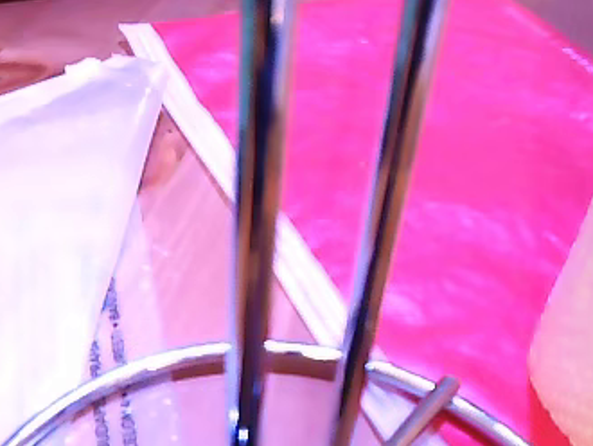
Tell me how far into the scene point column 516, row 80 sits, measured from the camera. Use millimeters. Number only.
331

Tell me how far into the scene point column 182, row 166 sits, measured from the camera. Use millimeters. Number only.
268

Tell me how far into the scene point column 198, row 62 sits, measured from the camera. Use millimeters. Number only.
328

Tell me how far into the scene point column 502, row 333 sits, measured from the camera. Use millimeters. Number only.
216

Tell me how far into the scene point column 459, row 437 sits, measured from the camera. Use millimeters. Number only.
186

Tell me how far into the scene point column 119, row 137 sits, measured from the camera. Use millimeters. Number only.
278

